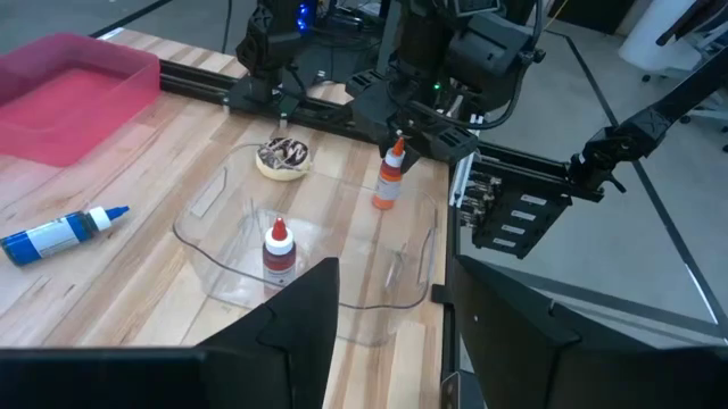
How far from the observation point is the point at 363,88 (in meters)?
0.448

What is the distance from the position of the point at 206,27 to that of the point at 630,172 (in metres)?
3.249

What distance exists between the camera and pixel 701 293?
5.855ft

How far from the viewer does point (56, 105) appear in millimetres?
597

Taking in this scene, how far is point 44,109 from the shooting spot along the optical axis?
58.4 centimetres

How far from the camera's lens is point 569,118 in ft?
9.459

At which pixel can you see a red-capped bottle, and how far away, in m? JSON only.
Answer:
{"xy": [276, 248], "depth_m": 0.364}

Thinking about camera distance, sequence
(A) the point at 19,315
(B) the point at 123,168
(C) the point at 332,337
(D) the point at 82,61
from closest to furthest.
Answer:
(C) the point at 332,337, (A) the point at 19,315, (B) the point at 123,168, (D) the point at 82,61

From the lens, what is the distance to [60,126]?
0.477 m

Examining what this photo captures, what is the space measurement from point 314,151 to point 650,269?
6.526 feet

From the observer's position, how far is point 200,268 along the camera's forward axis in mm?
379

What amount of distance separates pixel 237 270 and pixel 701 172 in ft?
11.268

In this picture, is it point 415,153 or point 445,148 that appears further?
point 415,153

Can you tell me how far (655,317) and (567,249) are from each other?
456 millimetres

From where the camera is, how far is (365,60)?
8.188 feet

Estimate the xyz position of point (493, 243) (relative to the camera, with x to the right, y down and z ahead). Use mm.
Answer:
(270, 75, 784)

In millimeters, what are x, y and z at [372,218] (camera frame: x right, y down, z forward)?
(9, 15, 550)

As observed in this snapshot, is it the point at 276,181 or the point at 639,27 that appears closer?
the point at 276,181
